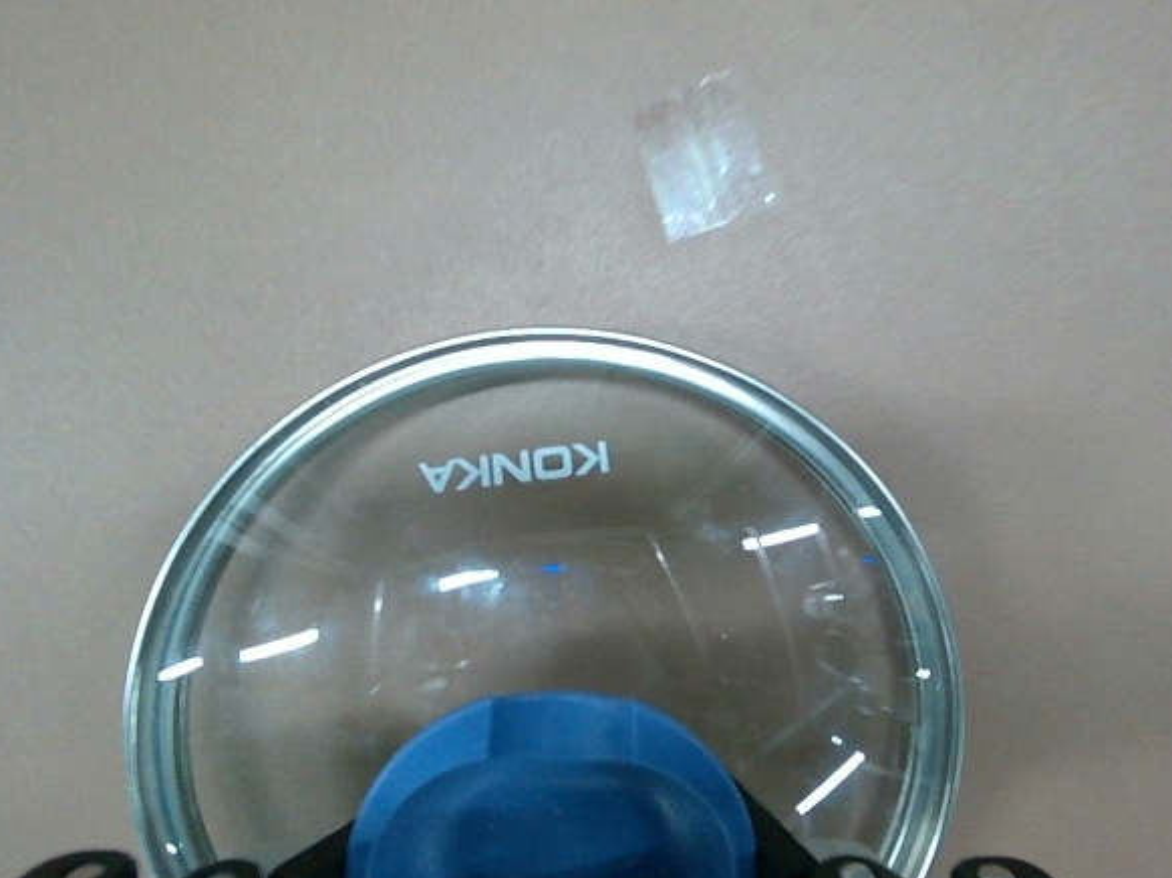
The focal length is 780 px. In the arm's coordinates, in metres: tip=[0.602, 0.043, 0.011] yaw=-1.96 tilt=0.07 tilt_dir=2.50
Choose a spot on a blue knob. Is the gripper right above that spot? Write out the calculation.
Blue knob: pixel (558, 820)
Going straight down, the gripper lands at: (585, 746)
Error right in the picture ≈ 0.001 m
Error up in the picture ≈ 0.020 m (as if seen from straight overhead; perspective puts the point's pixel below the landing spot)
Picture right, in the arm's axes = (cos(yaw), sin(yaw)) = (cos(-1.96), sin(-1.96)) = (-0.379, -0.925)
Picture up, in the arm's axes = (-sin(yaw), cos(yaw)) = (0.925, -0.379)
Move = error right × picture right + error up × picture up = 0.001 × (-0.379, -0.925) + 0.020 × (0.925, -0.379) = (0.018, -0.009) m
Goal = tip + move = (0.602, 0.043) + (0.018, -0.009) = (0.620, 0.034) m
Length of the move = √(0.018² + (-0.009)²) = 0.02012 m
Lined up (within 0.02 m)? 0.02012 ≥ 0.02, so no
